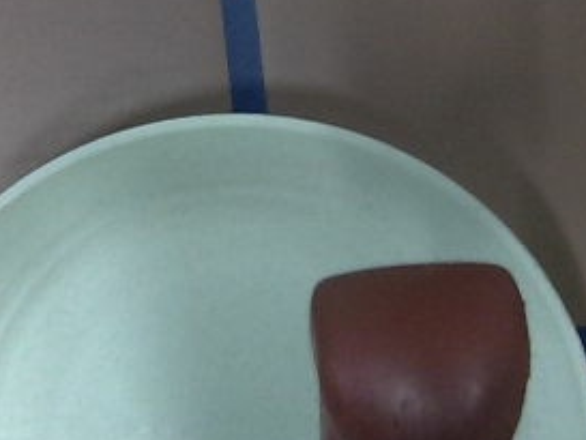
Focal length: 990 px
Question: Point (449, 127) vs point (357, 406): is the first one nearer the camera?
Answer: no

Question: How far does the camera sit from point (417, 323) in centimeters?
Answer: It's about 14.9 centimetres away.

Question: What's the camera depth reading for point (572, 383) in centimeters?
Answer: Close to 27.3 centimetres.

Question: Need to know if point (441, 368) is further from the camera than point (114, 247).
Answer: no

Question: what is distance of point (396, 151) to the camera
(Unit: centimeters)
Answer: The depth is 25.9 centimetres.

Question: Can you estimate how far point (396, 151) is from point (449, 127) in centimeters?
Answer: Just about 3.2 centimetres.

